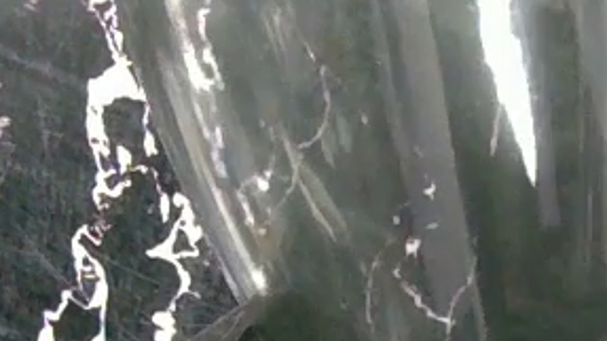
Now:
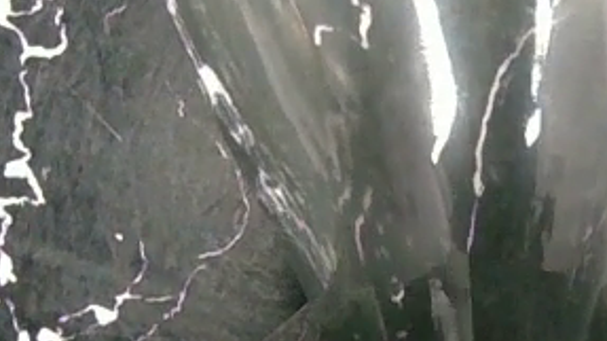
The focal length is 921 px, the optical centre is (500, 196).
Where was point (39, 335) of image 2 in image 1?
[174, 198]
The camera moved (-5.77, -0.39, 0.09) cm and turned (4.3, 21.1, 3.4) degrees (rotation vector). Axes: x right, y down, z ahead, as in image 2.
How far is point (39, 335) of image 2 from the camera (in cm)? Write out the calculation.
Match in image 1: (174, 198)
Lens distortion: small
With the camera's turn undone = (174, 198) rotated by (-4.3, -21.1, -3.4) degrees = (-289, 313)
Shift in x = -289 - 39 = -328 px
Pixels from centre = -289 - 500 = -789 px
Depth = (focal length * move right - pixels from centre * move ahead) / shift = (921 * (-5.77) - (-789) * 0.09) / (-328) = (-5314.17 - (-71.01)) / (-328) = -5243.16 / (-328) = 16.0 cm
